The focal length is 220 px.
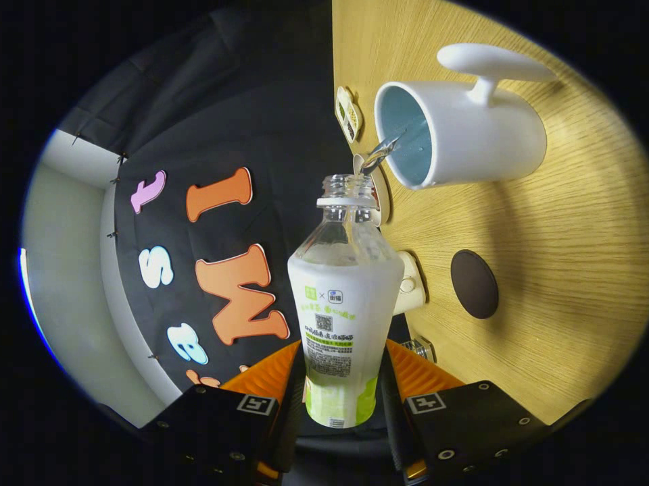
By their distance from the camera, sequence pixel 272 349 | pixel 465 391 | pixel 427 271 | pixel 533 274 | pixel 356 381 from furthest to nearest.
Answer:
pixel 272 349 → pixel 427 271 → pixel 533 274 → pixel 356 381 → pixel 465 391

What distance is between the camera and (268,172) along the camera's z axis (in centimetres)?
73.9

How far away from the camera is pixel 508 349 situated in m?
0.158

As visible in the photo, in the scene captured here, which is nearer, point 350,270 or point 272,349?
point 350,270

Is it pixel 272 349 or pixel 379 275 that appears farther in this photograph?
pixel 272 349

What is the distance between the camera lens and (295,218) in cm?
70.7

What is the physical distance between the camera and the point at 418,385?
7.7cm

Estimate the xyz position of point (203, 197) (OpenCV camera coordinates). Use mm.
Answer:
(-480, -208, 764)

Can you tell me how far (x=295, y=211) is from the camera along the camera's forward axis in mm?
710

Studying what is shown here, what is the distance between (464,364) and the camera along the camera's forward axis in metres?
0.281

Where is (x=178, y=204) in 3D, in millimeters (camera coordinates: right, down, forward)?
(-622, -194, 782)

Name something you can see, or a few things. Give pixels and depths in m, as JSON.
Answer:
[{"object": "dark round coaster", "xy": [474, 284], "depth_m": 0.227}]

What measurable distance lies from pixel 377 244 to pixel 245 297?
68.8 centimetres

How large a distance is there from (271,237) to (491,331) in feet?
2.147

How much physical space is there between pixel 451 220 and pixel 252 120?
91.4 cm

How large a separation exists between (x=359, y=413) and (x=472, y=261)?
8.89 inches

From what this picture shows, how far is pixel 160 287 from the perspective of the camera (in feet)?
2.517

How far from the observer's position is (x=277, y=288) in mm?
690
